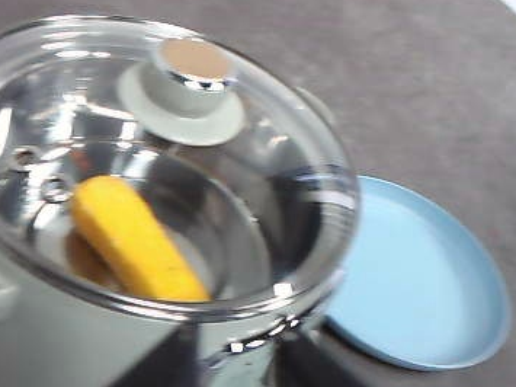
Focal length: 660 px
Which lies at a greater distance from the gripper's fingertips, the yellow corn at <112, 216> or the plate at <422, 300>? The plate
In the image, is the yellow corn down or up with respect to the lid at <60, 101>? Down
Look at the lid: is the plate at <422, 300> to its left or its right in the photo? Right
